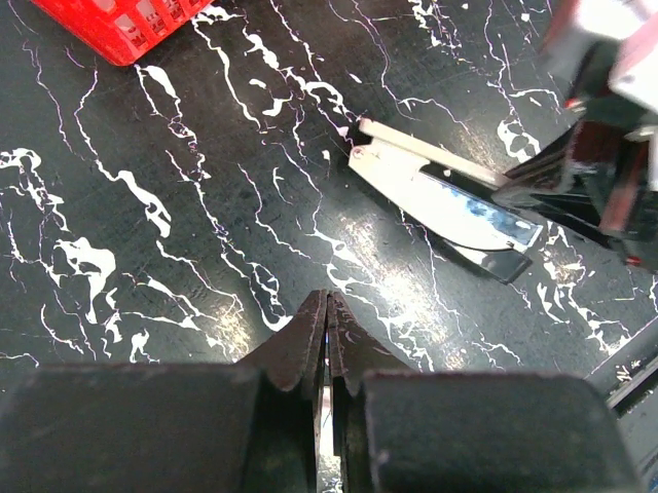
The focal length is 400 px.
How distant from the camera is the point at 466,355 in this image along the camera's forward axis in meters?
0.299

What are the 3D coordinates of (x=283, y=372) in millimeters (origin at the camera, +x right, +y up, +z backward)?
(-9, -23, -76)

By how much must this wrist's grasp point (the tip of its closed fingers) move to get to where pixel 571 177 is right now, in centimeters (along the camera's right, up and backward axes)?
(9.9, 4.9, -1.2)

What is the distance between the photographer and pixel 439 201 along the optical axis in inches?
10.36

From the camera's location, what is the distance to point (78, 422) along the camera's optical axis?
1.22 inches

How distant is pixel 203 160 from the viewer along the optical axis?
0.894 ft

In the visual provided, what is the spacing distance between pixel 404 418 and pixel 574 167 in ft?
0.517

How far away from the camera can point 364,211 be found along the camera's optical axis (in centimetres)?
28.8

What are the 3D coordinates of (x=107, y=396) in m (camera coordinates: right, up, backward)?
(-0.018, -0.012, -0.032)

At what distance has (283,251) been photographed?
280mm

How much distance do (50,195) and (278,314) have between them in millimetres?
169

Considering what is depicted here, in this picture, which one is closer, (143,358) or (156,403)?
(156,403)

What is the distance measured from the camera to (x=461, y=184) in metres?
0.262

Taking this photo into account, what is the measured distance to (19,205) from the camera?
257mm

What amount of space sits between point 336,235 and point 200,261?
0.095 meters

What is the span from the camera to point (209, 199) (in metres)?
0.273

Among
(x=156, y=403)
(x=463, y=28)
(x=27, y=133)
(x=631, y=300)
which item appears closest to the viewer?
(x=156, y=403)

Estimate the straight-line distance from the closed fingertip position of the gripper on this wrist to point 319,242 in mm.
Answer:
137

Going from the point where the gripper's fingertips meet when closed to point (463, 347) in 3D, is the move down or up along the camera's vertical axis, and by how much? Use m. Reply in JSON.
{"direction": "down", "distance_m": 0.054}

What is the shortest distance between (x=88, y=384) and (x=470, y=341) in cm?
30.0

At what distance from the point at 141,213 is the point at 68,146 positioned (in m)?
0.063

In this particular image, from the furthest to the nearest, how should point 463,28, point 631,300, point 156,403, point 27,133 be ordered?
1. point 631,300
2. point 463,28
3. point 27,133
4. point 156,403

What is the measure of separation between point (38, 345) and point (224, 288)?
0.125 metres

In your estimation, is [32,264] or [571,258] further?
[571,258]

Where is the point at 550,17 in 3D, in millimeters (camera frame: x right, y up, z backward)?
(170, 179, -306)

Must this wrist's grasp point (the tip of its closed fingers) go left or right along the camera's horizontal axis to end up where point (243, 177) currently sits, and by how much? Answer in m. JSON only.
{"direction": "left", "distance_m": 0.058}
